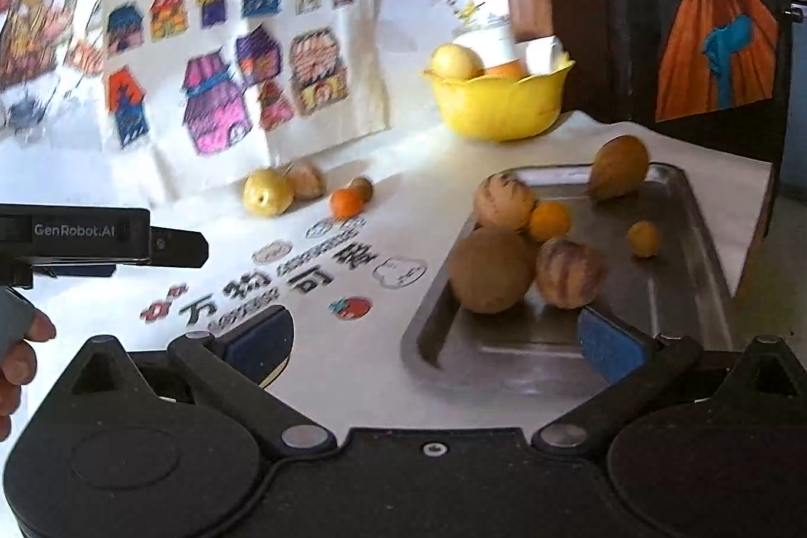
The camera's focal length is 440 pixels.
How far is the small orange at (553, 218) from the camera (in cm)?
36.8
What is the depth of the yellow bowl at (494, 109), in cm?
58.4
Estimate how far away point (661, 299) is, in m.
0.267
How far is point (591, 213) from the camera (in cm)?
38.7
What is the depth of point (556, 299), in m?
0.262
